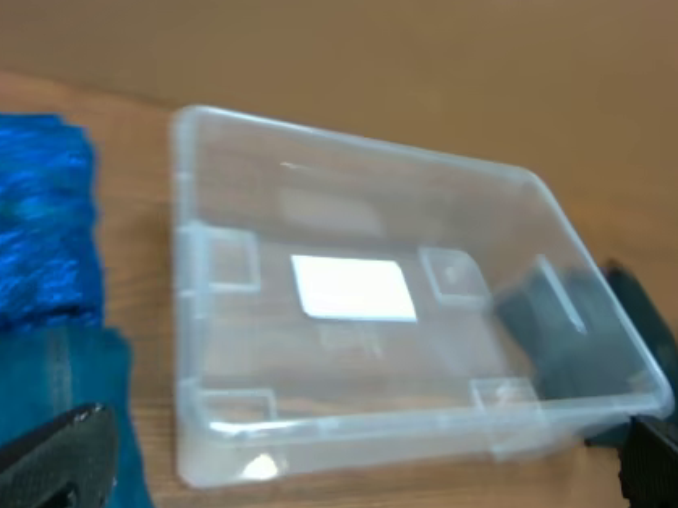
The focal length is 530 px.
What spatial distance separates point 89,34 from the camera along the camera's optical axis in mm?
555

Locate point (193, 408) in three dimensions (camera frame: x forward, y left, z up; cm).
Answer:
(27.2, 7.4, -7.9)

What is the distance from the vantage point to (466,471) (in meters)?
0.452

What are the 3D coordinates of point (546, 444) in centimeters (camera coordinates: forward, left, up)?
(49.3, -19.9, -18.2)

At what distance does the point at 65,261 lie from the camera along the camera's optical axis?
39.8 cm

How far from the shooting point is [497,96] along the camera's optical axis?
71.2 cm

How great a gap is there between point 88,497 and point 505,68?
0.706m

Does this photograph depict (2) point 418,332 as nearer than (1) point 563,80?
Yes

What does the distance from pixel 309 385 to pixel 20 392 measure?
0.213 m

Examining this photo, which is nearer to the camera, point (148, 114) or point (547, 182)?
point (148, 114)

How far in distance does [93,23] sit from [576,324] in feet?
1.875

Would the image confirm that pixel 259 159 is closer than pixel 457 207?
Yes

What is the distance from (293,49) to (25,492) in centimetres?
59.6

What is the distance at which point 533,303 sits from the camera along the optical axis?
21.36 inches

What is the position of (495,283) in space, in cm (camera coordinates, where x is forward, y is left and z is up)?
(60.3, -18.3, -3.5)

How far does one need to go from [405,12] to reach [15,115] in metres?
0.416

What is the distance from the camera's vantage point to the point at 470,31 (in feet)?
2.070

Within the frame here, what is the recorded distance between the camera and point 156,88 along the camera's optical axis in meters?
0.614

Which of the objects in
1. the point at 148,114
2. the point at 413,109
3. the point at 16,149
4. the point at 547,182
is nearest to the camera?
the point at 16,149

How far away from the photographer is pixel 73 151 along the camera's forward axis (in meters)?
0.490

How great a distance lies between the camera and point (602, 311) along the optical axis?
47.5 centimetres

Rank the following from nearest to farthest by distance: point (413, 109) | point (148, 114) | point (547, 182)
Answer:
point (148, 114) → point (413, 109) → point (547, 182)
